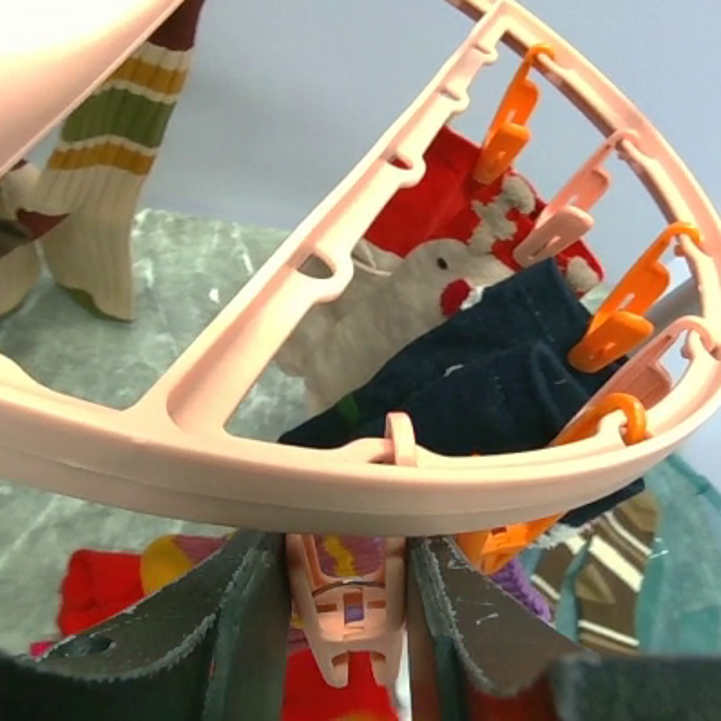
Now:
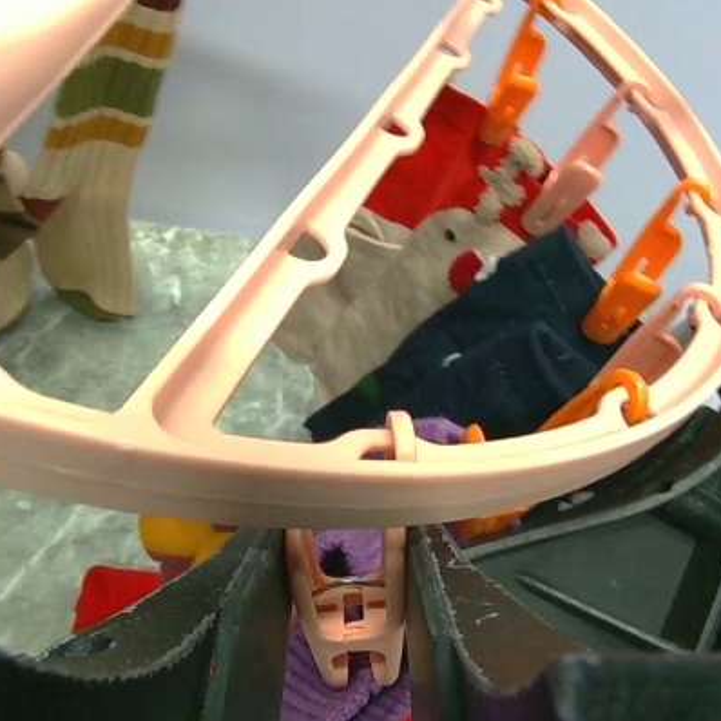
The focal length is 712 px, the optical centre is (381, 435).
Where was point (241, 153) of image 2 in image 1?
[214, 137]
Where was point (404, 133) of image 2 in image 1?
[407, 166]
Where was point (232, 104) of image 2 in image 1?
[206, 89]
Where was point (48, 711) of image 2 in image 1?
on the gripper
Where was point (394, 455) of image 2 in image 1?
moved
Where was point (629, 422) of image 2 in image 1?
moved
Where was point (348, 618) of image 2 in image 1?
moved
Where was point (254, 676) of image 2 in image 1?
on the gripper
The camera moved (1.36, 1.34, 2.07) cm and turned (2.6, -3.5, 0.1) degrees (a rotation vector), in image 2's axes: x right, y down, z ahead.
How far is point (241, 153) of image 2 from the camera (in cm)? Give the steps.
Same point in image 1: (214, 137)
Lens distortion: small
With the camera's turn undone = (214, 137) rotated by (-2.6, 3.5, -0.1) degrees = (261, 178)
Parallax in y = 178 - 153 = 25 px
Pixels from centre = 178 - 435 = -257 px
Depth = (focal length * move down - pixels from centre * move ahead) / parallax = (712 * 1.34 - (-257) * 2.07) / 25 = (954.08 - (-531.99)) / 25 = 1486.07 / 25 = 59.4 cm
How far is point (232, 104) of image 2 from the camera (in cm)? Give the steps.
Same point in image 1: (206, 89)
Lens distortion: small
With the camera's turn undone = (206, 89) rotated by (-2.6, 3.5, -0.1) degrees = (254, 132)
Parallax in y = 132 - 104 = 28 px
Pixels from centre = 132 - 435 = -303 px
Depth = (focal length * move down - pixels from centre * move ahead) / parallax = (712 * 1.34 - (-303) * 2.07) / 28 = (954.08 - (-627.21)) / 28 = 1581.29 / 28 = 56.5 cm
